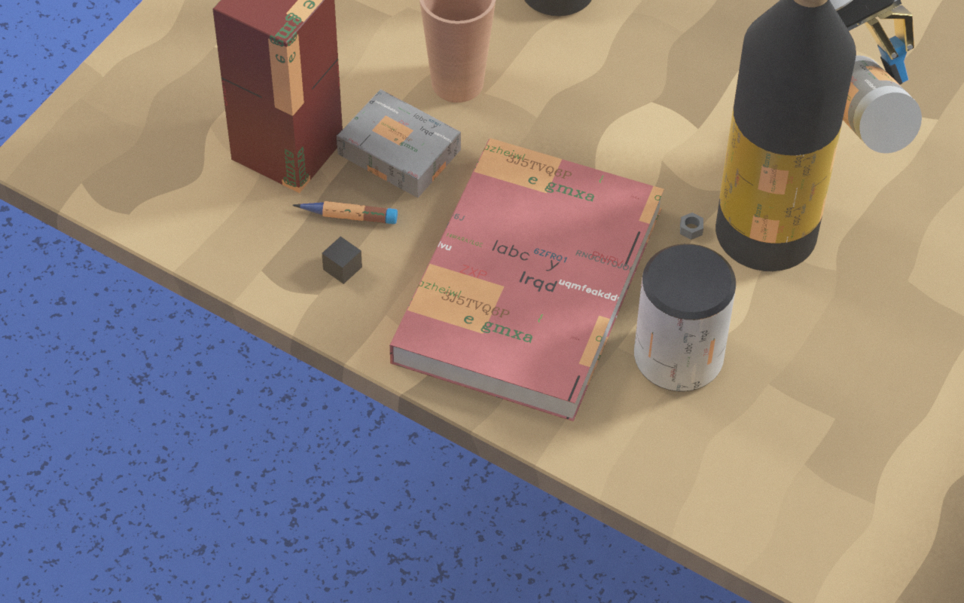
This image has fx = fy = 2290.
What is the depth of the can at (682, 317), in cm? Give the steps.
Physical size ~ 12.6 cm
Endpoints: (671, 390), (695, 244)
Size in the image = sqrt((695 - 671)**2 + (390 - 244)**2) = 148 px
Distance = focal length * physical size / size in the image = 2290 * 12.6 / 148 = 195.0 cm
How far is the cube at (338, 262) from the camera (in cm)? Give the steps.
Physical size ~ 3.2 cm
Endpoints: (328, 272), (356, 247)
Size in the image = sqrt((356 - 328)**2 + (272 - 247)**2) = 38 px
Distance = focal length * physical size / size in the image = 2290 * 3.2 / 38 = 192.8 cm
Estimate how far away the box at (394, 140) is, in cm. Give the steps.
Physical size ~ 9.2 cm
Endpoints: (353, 118), (444, 168)
Size in the image = sqrt((444 - 353)**2 + (168 - 118)**2) = 104 px
Distance = focal length * physical size / size in the image = 2290 * 9.2 / 104 = 202.6 cm
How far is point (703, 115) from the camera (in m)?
2.045
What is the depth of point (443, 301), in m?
1.890
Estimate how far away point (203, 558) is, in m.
2.529
